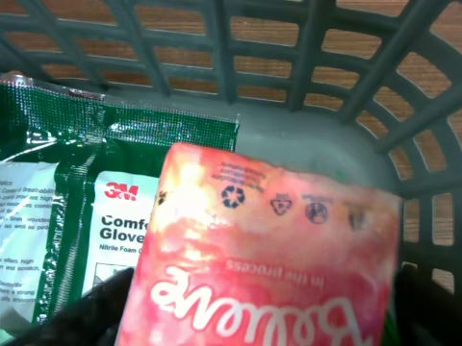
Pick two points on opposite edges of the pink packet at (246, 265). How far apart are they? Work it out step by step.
True size ≈ 5.5 cm
Endpoints: (144, 242), (389, 299)
Apparent size = √((389 - 144)² + (299 - 242)²) = 252 px
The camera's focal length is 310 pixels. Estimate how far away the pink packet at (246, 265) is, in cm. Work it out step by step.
Distance from the camera = focal length × true size / apparent size = 310 × 5.5 / 252 = 6.8 cm
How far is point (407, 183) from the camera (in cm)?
15.1
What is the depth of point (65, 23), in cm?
12.1
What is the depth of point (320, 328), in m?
0.065
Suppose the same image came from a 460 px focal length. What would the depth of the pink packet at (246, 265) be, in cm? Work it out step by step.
Distance from the camera = focal length × true size / apparent size = 460 × 5.5 / 252 = 10.0 cm
